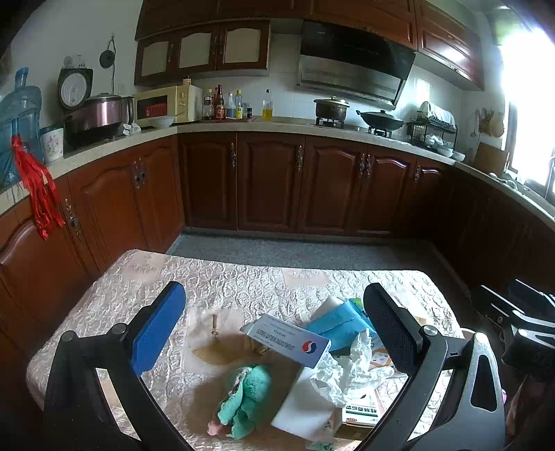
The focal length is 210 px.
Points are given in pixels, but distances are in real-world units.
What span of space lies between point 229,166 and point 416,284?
1176 mm

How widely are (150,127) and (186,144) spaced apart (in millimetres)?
325

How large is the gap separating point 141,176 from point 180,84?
994mm

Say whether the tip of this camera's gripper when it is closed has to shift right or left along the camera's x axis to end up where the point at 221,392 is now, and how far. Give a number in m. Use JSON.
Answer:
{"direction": "left", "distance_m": 0.074}

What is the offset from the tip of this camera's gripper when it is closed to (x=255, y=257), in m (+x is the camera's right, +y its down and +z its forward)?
(-0.123, 0.160, 1.215)

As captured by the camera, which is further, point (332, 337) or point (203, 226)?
point (203, 226)

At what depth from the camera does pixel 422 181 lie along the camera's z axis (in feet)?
4.237

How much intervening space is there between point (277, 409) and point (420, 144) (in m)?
2.148

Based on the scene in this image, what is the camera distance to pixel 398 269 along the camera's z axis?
1309 mm

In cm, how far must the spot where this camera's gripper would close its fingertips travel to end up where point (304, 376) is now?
16.7

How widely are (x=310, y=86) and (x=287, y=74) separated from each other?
0.711 feet

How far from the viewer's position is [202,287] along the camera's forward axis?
405 mm

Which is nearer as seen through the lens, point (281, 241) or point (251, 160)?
point (251, 160)

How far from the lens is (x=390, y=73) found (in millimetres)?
1230

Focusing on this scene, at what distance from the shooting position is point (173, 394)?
20.8cm

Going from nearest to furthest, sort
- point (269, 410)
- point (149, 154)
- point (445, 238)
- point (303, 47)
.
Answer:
point (269, 410) < point (149, 154) < point (303, 47) < point (445, 238)

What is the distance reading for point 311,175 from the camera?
130.5 cm

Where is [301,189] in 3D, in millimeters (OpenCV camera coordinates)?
(173, -238, 1354)

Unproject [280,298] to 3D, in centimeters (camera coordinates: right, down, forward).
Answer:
(1.2, 13.9, 40.4)

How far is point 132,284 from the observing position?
383mm

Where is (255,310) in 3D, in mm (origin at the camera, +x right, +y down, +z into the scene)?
(-35, 153, 374)

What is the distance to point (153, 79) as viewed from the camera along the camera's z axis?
46.49 inches

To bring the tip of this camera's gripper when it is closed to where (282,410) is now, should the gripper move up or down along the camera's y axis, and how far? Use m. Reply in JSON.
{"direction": "down", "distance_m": 0.169}

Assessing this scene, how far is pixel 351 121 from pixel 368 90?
344mm

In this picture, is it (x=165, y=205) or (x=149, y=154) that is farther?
(x=165, y=205)

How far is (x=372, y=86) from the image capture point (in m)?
1.404

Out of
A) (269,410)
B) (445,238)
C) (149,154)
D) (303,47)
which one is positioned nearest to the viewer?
(269,410)
